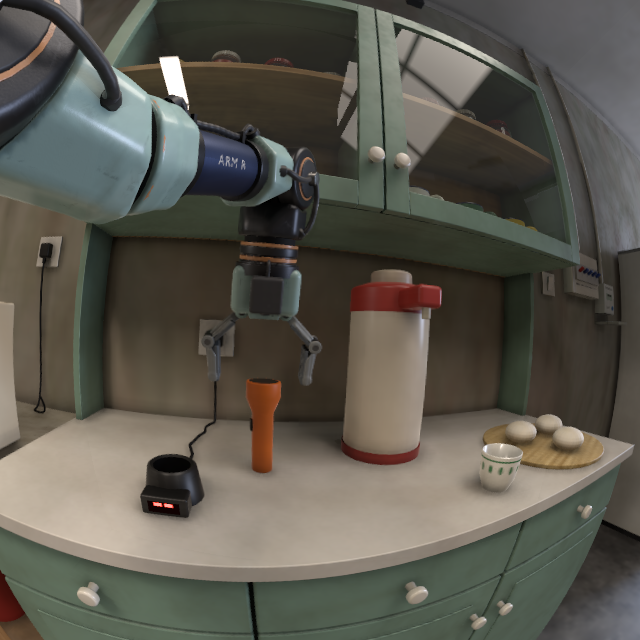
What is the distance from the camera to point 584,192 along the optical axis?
3.498ft

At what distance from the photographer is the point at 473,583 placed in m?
0.311

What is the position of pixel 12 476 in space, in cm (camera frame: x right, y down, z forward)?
(-42.9, 21.8, 23.5)

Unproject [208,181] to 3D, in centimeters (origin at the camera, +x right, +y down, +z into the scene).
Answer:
(-7.5, -9.3, 18.4)

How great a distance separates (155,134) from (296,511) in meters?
0.405

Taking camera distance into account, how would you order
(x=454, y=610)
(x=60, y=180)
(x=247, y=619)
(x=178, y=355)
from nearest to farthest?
(x=60, y=180) < (x=247, y=619) < (x=454, y=610) < (x=178, y=355)

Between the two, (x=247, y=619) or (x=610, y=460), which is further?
(x=610, y=460)

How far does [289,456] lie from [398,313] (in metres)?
0.319

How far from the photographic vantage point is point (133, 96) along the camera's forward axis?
93 millimetres

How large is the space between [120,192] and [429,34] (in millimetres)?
888

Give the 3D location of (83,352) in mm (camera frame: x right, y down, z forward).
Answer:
(-519, 71, 537)

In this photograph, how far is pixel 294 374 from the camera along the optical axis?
2.431ft

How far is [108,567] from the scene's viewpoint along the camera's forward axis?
20.8 cm

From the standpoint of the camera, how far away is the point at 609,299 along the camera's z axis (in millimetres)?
999

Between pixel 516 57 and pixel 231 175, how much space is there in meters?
1.977

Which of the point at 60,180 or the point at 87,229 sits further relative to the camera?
the point at 87,229

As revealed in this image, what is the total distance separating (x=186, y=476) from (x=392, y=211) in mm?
496

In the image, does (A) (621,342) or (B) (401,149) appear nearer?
(B) (401,149)

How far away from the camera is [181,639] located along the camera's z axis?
21.8cm

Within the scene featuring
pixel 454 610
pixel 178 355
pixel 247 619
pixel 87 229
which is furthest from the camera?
pixel 178 355

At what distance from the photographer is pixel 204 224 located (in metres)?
0.585

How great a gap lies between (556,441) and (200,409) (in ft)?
2.627

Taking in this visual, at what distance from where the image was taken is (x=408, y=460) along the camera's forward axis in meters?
0.507
